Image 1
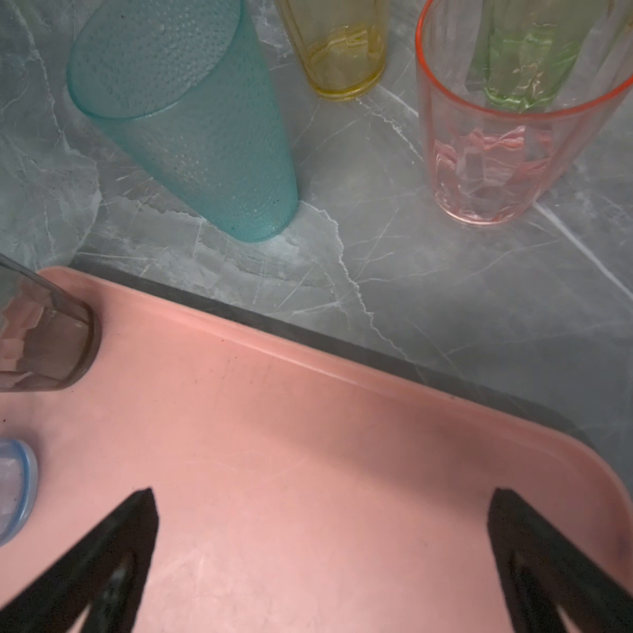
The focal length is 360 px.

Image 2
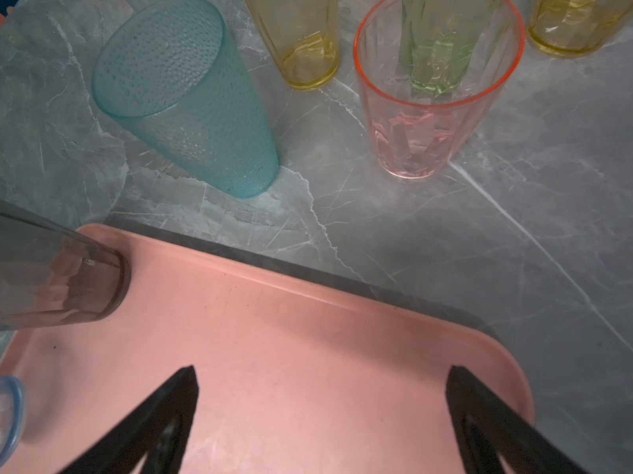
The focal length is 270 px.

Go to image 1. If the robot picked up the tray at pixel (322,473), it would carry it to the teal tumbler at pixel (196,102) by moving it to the left in the frame.
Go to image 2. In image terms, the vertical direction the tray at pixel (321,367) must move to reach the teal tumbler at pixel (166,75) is up.
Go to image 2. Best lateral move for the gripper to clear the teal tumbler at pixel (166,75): right.
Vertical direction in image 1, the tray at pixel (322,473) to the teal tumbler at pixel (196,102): up.
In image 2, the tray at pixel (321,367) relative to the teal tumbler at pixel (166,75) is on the right.
